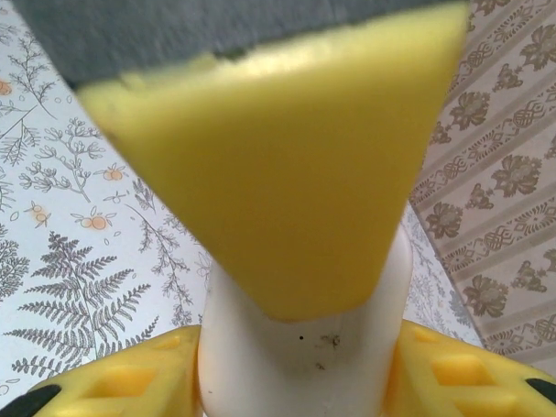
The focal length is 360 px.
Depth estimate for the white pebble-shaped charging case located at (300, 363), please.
2.7 inches from the camera.
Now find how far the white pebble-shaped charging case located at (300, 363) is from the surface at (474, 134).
That's roughly 25.3 inches.
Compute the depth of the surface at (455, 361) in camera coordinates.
The depth is 2.8 inches.
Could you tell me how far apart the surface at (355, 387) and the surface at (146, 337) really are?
10.2 inches or so.
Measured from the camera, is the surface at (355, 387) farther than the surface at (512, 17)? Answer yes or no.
no
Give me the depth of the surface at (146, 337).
Somewhere near 11.4 inches.
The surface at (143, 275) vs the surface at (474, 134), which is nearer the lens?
The surface at (143, 275) is closest.
